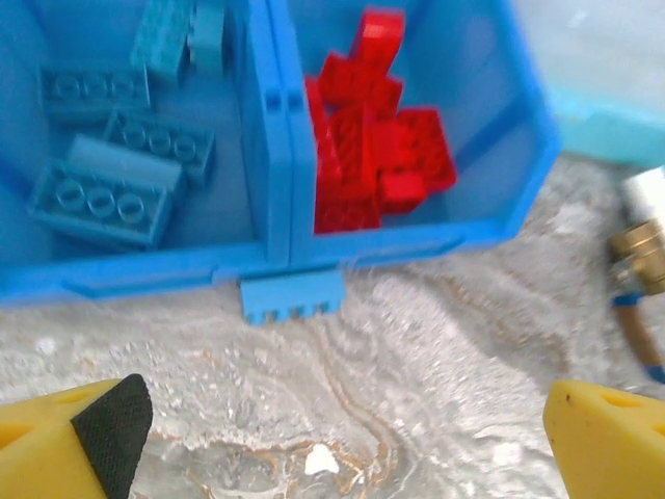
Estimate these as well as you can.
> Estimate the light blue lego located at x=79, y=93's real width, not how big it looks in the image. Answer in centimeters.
3.9 cm wide.
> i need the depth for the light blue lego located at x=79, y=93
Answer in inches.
That's 10.2 in.
